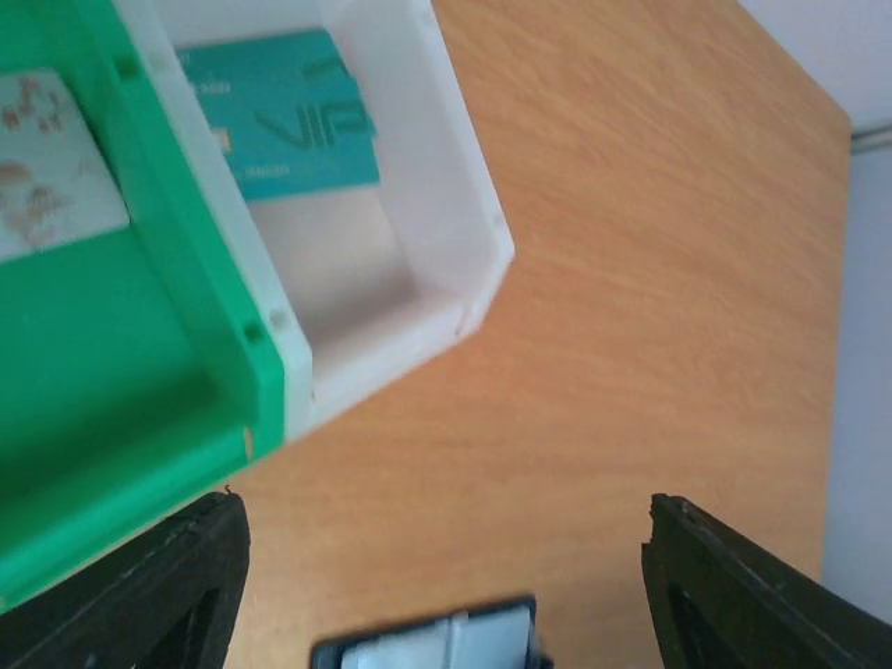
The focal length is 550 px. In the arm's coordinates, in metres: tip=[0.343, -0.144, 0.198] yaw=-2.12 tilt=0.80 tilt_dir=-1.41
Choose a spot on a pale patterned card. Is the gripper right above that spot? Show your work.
Pale patterned card: at (60, 198)
Spot straight below the gripper: (215, 424)
Offset right in the image ≈ -0.053 m
Offset up in the image ≈ 0.085 m
Image right, in the arm's axes = (cos(yaw), sin(yaw)) = (cos(-2.12), sin(-2.12)) = (-0.522, -0.853)
Image up, in the arm's axes = (-sin(yaw), cos(yaw)) = (0.853, -0.522)
Move = offset right · image right + offset up · image up = -0.053 · (-0.522, -0.853) + 0.085 · (0.853, -0.522) = (0.100, 0.001) m
Goal = tip + move = (0.343, -0.144) + (0.100, 0.001) = (0.443, -0.143) m
Length of the move = √(0.100² + 0.001²) = 0.100 m
Lined up (within 0.02 m)? 0.100 ≥ 0.02, so no
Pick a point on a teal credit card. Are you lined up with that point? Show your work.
Teal credit card: at (280, 101)
Spot straight below the gripper: (215, 424)
Offset right in the image ≈ 0.027 m
Offset up in the image ≈ 0.142 m
Image right, in the arm's axes = (cos(yaw), sin(yaw)) = (cos(-2.12), sin(-2.12)) = (-0.522, -0.853)
Image up, in the arm's axes = (-sin(yaw), cos(yaw)) = (0.853, -0.522)
Move = offset right · image right + offset up · image up = 0.027 · (-0.522, -0.853) + 0.142 · (0.853, -0.522) = (0.107, -0.097) m
Goal = tip + move = (0.343, -0.144) + (0.107, -0.097) = (0.450, -0.241) m
Length of the move = √(0.107² + (-0.097)²) = 0.144 m
Lined up (within 0.02 m)? 0.144 ≥ 0.02, so no
